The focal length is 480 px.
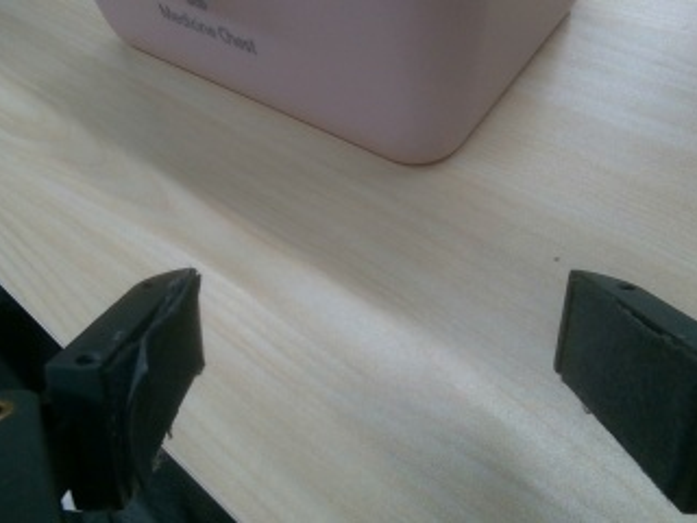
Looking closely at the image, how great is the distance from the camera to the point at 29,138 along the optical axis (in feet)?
0.736

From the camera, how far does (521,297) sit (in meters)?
0.154

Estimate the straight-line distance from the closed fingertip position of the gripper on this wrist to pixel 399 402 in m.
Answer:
0.046

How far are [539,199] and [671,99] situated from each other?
0.077 m

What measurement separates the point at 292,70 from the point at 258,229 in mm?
63

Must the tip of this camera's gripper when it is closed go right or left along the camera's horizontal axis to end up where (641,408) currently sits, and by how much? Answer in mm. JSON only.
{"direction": "right", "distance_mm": 41}

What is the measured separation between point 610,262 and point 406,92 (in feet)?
0.289

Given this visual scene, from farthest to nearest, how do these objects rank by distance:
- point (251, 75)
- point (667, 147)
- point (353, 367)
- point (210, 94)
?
point (210, 94)
point (251, 75)
point (667, 147)
point (353, 367)

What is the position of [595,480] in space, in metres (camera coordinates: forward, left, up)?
(0.125, -0.065, -0.057)

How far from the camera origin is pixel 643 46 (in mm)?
211

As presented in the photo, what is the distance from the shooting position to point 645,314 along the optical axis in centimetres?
7.7

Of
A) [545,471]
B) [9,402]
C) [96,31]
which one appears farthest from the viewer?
[96,31]

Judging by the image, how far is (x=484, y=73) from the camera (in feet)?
0.550

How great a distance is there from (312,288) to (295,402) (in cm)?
3.9

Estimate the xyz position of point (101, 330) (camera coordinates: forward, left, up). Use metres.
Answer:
(0.070, 0.037, -0.010)

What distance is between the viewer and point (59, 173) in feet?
0.685

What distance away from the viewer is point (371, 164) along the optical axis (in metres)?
0.192

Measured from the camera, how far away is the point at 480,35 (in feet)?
0.486

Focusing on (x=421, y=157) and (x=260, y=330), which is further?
(x=421, y=157)

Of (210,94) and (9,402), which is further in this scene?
(210,94)

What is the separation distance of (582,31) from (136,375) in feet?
0.791

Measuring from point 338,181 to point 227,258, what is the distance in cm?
5.3

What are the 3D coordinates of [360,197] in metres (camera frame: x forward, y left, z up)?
(0.183, -0.004, 0.025)

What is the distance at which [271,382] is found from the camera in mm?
148

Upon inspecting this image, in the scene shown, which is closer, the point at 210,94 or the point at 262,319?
the point at 262,319

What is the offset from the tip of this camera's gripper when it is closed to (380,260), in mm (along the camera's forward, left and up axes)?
(55, -6, 7)

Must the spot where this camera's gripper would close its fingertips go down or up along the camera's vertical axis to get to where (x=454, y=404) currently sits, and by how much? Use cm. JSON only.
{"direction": "down", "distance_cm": 3.5}
